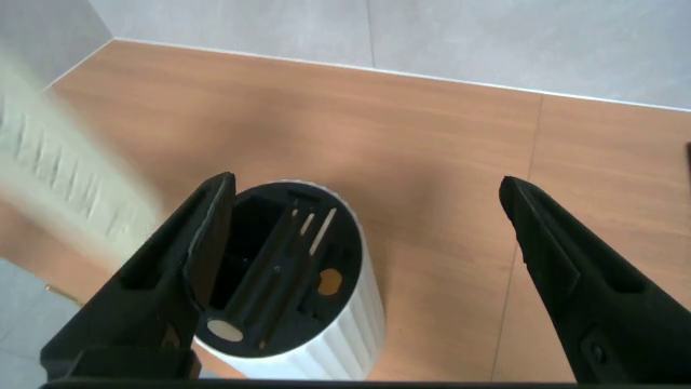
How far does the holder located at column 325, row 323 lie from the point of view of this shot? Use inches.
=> The z-distance from the camera to the holder located at column 325, row 323 is 10 in.
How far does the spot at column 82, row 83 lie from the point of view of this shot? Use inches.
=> The z-distance from the camera to the spot at column 82, row 83 is 37 in.
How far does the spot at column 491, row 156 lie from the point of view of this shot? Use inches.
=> The z-distance from the camera to the spot at column 491, row 156 is 23 in.
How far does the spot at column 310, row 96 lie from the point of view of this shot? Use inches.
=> The z-distance from the camera to the spot at column 310, row 96 is 30 in.
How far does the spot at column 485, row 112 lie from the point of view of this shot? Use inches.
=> The z-distance from the camera to the spot at column 485, row 112 is 25 in.
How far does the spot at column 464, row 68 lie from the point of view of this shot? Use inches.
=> The z-distance from the camera to the spot at column 464, row 68 is 25 in.
